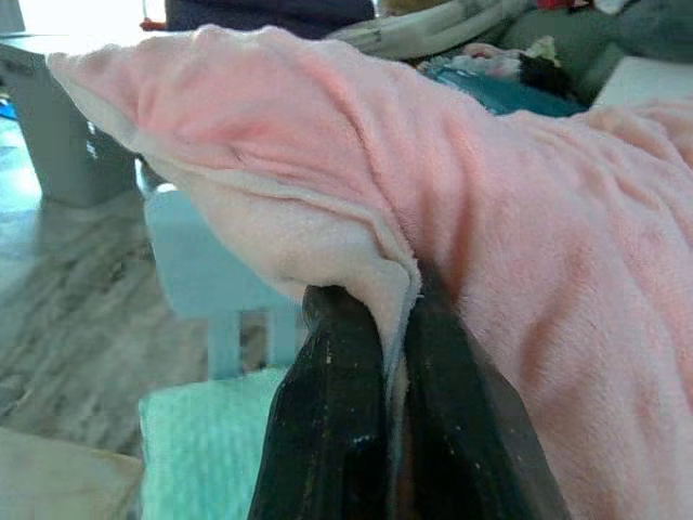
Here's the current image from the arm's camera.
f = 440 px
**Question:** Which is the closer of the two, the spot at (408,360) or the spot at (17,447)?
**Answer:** The spot at (408,360)

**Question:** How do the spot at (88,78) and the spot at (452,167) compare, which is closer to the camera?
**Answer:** The spot at (452,167)

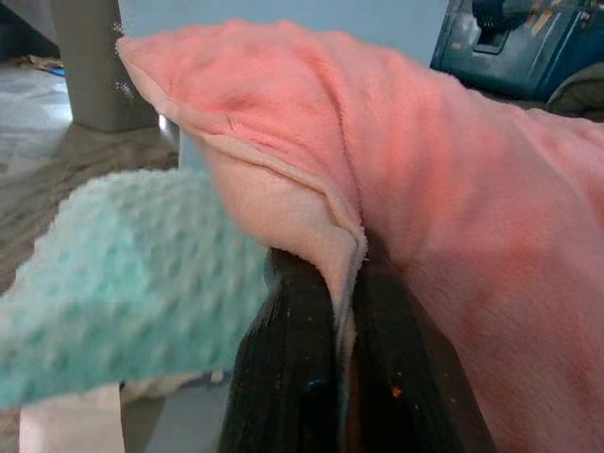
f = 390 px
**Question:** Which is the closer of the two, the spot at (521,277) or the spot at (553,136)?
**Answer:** The spot at (521,277)

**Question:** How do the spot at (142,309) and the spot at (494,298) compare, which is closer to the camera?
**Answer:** The spot at (494,298)

